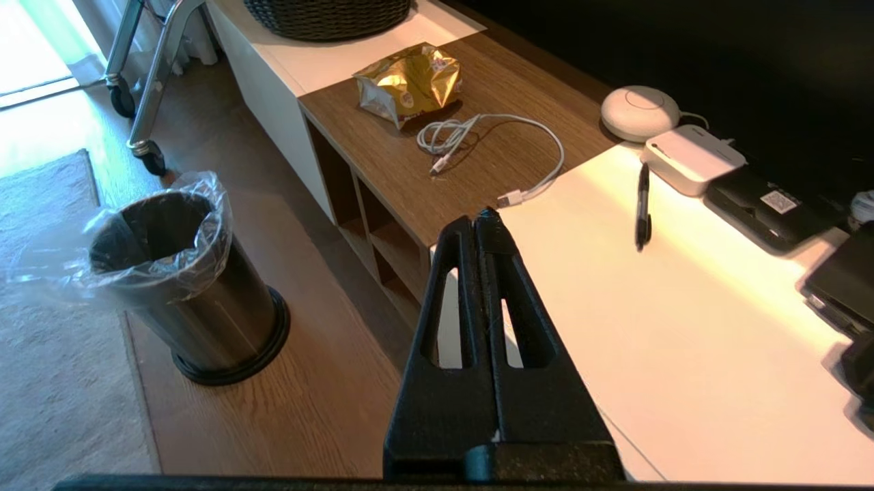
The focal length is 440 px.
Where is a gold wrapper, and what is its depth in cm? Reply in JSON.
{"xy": [411, 82], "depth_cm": 60.1}
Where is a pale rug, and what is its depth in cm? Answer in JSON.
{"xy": [74, 425], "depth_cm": 77.8}
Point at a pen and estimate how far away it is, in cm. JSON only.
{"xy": [644, 220], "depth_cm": 49.4}
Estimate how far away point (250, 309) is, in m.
0.782
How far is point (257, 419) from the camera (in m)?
0.779
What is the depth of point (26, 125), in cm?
140.7
